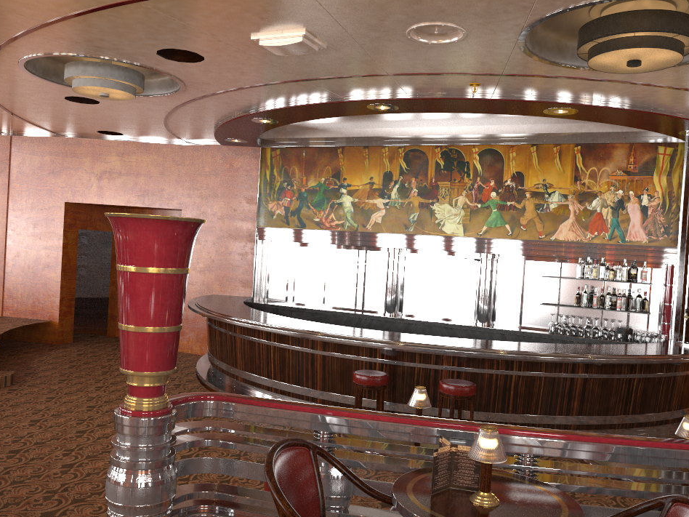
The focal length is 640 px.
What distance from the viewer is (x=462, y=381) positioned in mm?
6125

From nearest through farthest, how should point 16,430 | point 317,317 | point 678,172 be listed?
point 16,430 → point 678,172 → point 317,317

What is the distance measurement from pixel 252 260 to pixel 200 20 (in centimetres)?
614

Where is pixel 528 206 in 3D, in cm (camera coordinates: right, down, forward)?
(256, -73, 896)

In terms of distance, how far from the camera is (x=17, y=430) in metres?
6.21

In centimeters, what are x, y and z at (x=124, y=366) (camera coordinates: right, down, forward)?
(-85, 42, 248)

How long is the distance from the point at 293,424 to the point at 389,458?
16.6 inches

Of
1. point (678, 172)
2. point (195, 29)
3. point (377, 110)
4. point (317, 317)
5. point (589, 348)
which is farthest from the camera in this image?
point (317, 317)

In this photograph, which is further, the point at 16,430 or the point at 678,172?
the point at 678,172

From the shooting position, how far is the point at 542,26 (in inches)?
203

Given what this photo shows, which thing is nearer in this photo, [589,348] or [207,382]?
[589,348]

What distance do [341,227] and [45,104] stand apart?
4511mm

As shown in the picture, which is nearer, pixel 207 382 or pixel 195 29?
pixel 195 29

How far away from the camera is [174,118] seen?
8.98m

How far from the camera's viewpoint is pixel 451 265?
961 centimetres

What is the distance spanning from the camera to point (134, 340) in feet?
8.04

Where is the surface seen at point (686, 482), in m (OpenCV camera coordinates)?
(1.31, 0.86, 2.47)

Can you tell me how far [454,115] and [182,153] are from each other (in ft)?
16.1

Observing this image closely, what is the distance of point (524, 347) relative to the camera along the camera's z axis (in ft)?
21.8

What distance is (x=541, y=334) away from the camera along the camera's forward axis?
8621 millimetres

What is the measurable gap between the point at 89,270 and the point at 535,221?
602 inches

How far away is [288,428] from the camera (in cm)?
684

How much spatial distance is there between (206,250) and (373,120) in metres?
3.69
